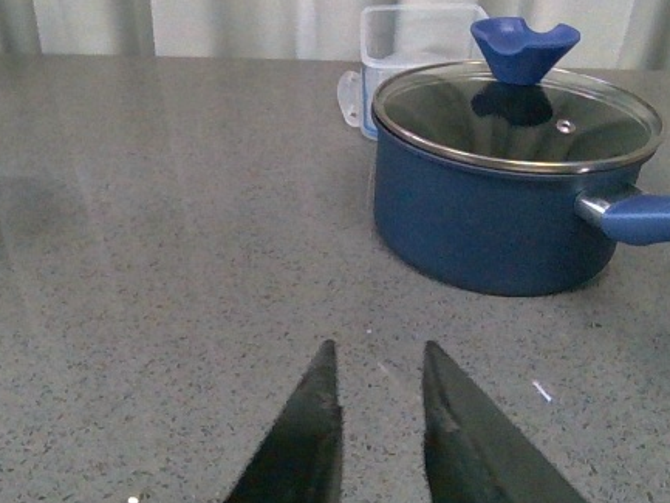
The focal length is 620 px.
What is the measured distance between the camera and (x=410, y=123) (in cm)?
35.3

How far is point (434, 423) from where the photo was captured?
0.09 meters

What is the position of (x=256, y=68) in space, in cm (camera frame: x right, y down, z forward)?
(-9.4, -21.7, 71.7)

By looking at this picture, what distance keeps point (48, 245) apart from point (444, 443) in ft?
1.24

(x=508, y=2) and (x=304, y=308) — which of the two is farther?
(x=508, y=2)

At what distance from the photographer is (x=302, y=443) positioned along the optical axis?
7.6 cm

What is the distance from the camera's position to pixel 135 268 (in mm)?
382

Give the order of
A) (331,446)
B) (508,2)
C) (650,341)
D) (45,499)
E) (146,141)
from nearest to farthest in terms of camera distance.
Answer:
(331,446) → (45,499) → (650,341) → (146,141) → (508,2)

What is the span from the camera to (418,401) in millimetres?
298

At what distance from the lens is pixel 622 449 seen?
279mm

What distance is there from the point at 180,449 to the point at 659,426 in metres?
0.22

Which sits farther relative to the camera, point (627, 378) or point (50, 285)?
point (50, 285)

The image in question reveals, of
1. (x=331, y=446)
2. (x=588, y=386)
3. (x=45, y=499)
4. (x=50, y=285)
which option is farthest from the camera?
(x=50, y=285)

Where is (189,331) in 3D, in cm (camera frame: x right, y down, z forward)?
(-7.9, 4.3, 33.5)

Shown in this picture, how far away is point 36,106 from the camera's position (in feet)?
2.03

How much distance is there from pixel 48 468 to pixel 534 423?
0.22 metres

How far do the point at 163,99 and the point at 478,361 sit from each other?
0.46 m

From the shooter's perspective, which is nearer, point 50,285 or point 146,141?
point 50,285

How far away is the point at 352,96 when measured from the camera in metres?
0.61

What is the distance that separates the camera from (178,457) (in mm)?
268

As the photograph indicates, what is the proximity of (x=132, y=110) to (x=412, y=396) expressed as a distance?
0.45 meters

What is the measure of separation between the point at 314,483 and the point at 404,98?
13.52 inches

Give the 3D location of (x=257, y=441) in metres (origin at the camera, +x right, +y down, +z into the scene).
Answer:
(-0.034, 0.084, 0.276)
